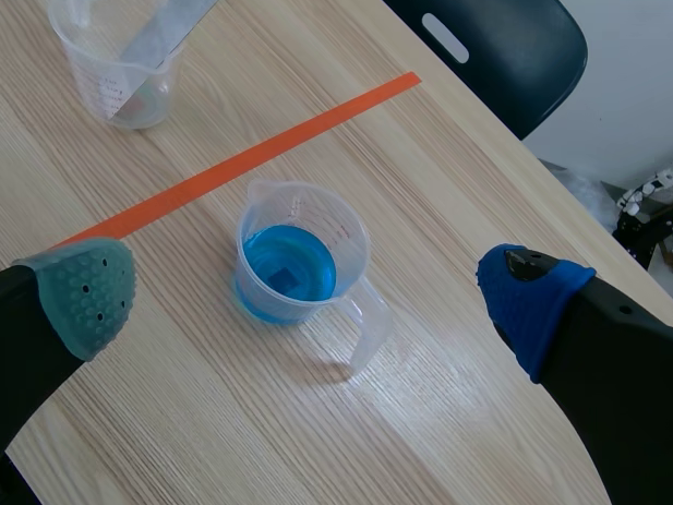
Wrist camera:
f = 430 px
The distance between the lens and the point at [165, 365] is 12 inches.
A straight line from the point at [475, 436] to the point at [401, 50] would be 19 inches long.
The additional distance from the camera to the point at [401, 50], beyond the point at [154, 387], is 10 inches.
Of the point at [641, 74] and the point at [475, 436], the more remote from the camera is the point at [641, 74].
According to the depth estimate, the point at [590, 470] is 16 inches from the camera.
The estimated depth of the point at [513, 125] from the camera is 26 inches.
